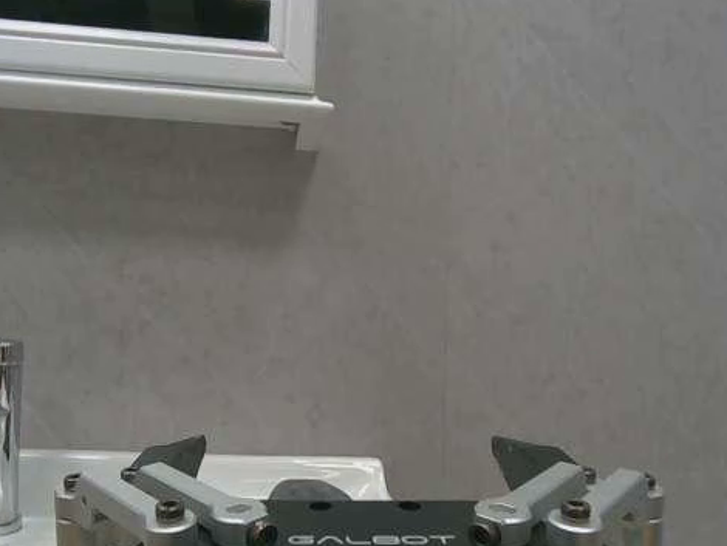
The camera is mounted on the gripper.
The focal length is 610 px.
How far is the spot at pixel 686,509 beyond the spot at pixel 0,514 as seen from the camera?
The spot at pixel 686,509 is 21.2 centimeters farther back.
Please tell me the depth of the spot at pixel 506,322 as seen from the camera.
Roughly 74.9 centimeters from the viewpoint.
Tell me which of the spot at pixel 676,23 and the spot at pixel 56,463 sits nearer to the lens.
The spot at pixel 56,463 is nearer the lens.
For this image, determine the depth of the spot at pixel 436,382.
Roughly 72.6 centimeters.
